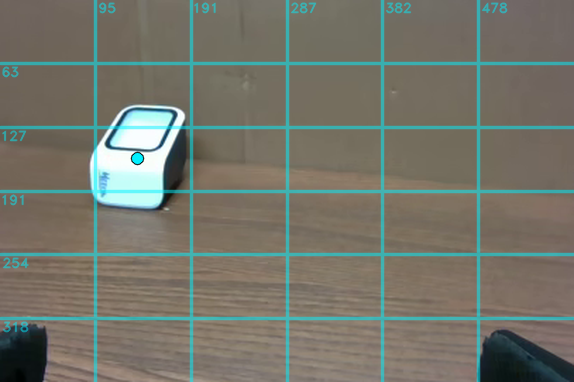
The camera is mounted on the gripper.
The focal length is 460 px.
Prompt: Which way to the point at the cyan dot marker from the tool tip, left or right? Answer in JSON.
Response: {"value": "left"}

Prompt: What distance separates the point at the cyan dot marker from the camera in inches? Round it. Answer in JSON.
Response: {"value_in": 20}

